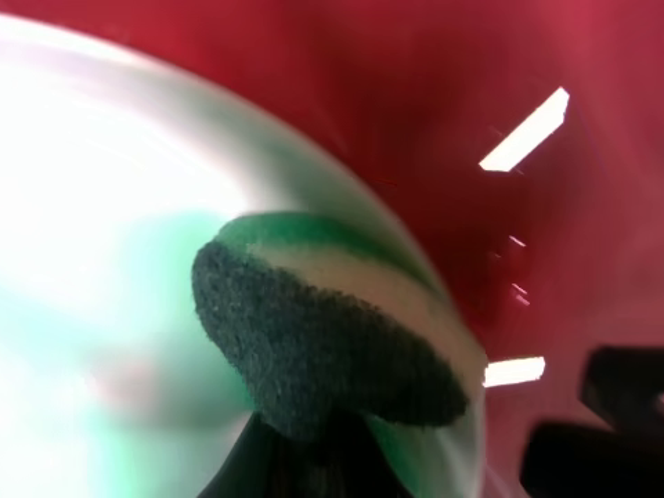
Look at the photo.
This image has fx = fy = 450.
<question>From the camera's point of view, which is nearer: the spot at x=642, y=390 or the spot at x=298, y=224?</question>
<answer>the spot at x=298, y=224</answer>
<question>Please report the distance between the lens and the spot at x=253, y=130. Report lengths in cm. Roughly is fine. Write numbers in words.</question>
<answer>eight centimetres</answer>
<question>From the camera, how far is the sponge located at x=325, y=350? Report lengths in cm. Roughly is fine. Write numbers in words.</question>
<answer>eight centimetres</answer>
